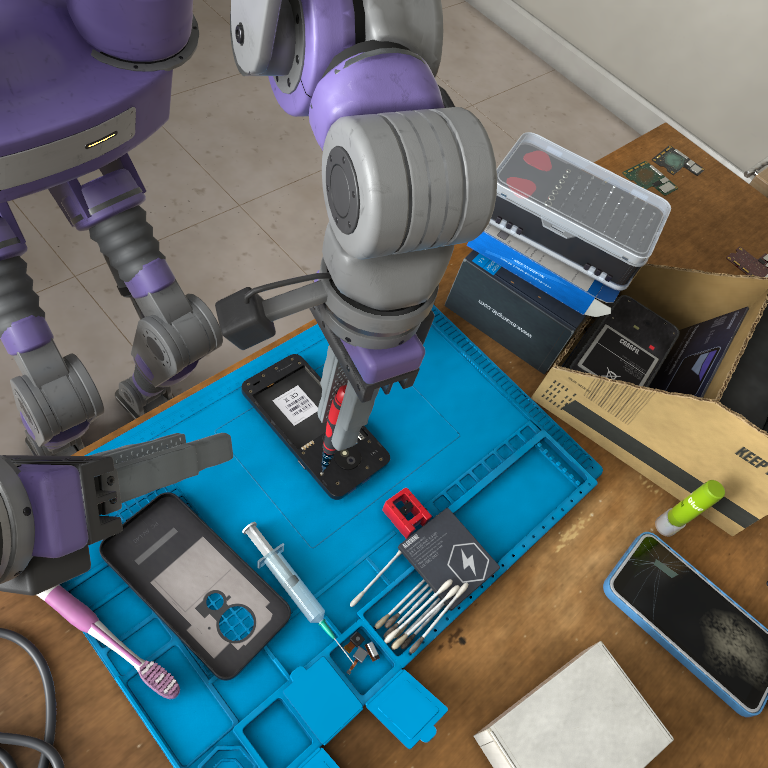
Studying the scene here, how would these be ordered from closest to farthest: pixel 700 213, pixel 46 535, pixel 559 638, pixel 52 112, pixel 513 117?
pixel 46 535, pixel 559 638, pixel 52 112, pixel 700 213, pixel 513 117

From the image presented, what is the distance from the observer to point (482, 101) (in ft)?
7.59

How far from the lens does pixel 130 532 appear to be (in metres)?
0.57

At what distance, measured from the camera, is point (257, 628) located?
55.3 cm

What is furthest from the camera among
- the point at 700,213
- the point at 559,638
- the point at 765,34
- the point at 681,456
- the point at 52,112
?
the point at 765,34

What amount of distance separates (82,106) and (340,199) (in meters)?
0.64

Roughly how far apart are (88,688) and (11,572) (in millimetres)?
239

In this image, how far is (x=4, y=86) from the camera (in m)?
0.81

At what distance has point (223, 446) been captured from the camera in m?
0.45

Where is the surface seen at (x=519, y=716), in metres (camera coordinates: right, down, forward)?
(0.099, 0.243, 0.526)

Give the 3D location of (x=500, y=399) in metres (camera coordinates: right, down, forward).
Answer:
(0.117, 0.016, 0.724)

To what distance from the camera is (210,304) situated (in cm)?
165.4

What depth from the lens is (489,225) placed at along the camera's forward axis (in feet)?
2.34

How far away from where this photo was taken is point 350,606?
579 millimetres

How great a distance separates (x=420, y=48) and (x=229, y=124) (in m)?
1.79

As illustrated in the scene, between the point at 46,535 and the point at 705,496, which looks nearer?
the point at 46,535

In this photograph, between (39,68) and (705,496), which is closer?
(705,496)

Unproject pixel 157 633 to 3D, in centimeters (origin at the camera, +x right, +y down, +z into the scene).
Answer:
(-17.0, 18.7, 53.9)

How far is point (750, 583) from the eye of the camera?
66.8 centimetres

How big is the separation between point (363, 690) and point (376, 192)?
1.281 feet

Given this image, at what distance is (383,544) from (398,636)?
7.7 cm

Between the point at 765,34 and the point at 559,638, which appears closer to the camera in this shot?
the point at 559,638

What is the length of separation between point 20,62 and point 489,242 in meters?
0.57
